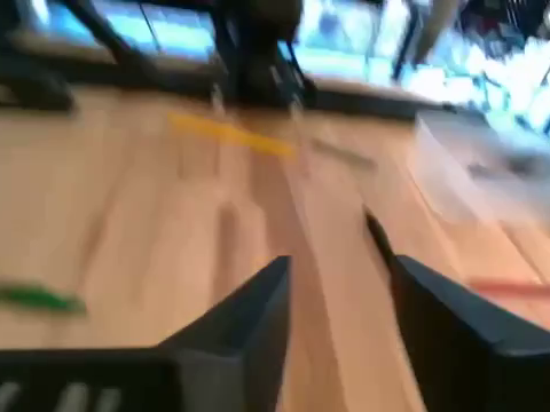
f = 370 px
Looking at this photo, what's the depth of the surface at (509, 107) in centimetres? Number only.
324.4
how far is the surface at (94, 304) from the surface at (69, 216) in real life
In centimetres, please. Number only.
9.6
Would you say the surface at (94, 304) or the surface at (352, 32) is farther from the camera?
surface at (352, 32)
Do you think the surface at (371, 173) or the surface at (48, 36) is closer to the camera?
surface at (371, 173)
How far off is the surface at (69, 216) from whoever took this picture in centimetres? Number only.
32.4
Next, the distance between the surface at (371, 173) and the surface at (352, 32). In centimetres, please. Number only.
295.0
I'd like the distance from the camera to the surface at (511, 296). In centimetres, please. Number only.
31.6
